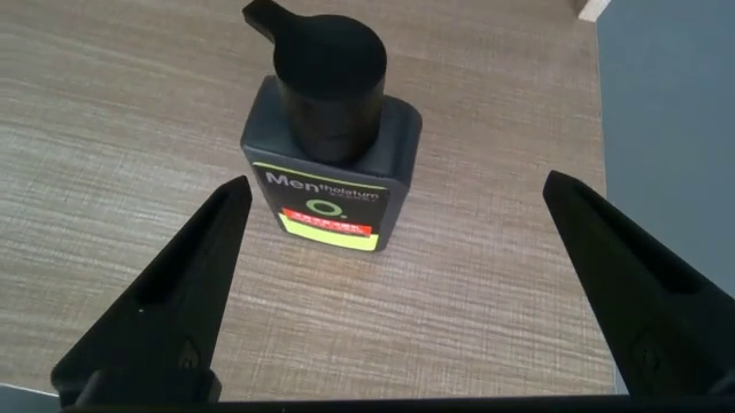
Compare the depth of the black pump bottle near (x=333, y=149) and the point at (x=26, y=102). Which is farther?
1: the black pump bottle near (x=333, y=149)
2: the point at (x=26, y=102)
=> 2: the point at (x=26, y=102)
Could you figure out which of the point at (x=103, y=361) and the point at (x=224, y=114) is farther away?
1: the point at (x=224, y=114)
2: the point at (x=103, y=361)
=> 1: the point at (x=224, y=114)
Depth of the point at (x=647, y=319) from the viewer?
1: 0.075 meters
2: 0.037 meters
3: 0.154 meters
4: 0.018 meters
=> 1: 0.075 meters
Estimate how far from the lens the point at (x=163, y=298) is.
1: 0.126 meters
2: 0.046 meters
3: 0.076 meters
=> 3: 0.076 meters
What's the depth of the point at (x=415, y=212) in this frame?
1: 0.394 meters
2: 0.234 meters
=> 2: 0.234 meters
